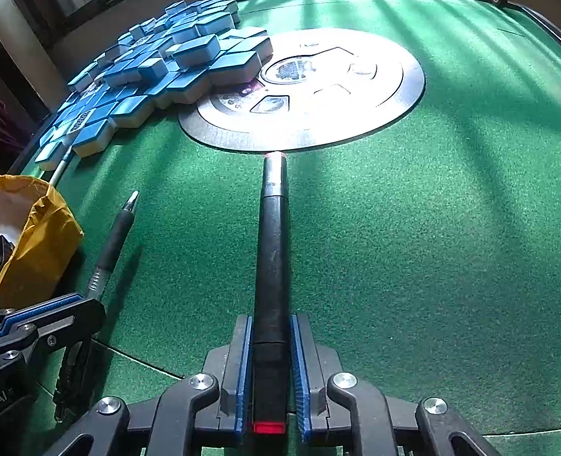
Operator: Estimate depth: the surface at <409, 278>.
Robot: 131 mm.
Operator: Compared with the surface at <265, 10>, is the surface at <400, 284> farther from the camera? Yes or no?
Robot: No.
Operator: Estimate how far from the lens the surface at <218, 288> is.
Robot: 149 mm.
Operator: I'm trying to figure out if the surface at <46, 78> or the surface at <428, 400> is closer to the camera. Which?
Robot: The surface at <428, 400>.
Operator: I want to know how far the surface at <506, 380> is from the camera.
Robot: 92 mm.
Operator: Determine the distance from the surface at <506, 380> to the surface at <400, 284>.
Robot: 71 mm.
